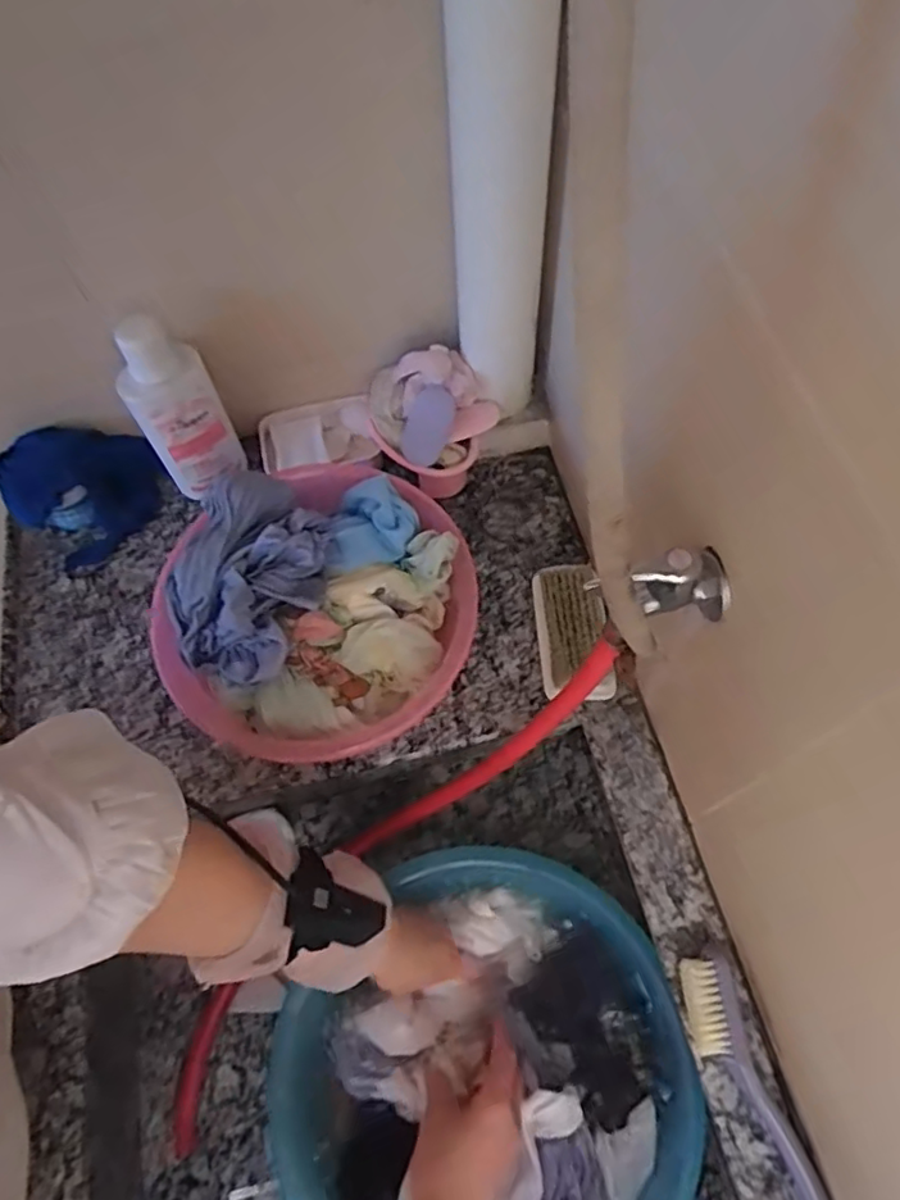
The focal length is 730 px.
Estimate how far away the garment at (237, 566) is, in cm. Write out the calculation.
Endpoints: (286, 484), (197, 672)
Real span ~ 17.9 cm
Span in the image = sqrt((286 - 197)**2 + (672 - 484)**2) = 208 px
Distance from the camera = focal length * real span / span in the image = 730 * 17.9 / 208 = 62.8 cm
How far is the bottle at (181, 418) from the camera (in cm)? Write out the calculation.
Endpoints: (125, 319), (220, 474)
Real span ~ 17.9 cm
Span in the image = sqrt((220 - 125)**2 + (474 - 319)**2) = 182 px
Distance from the camera = focal length * real span / span in the image = 730 * 17.9 / 182 = 71.8 cm
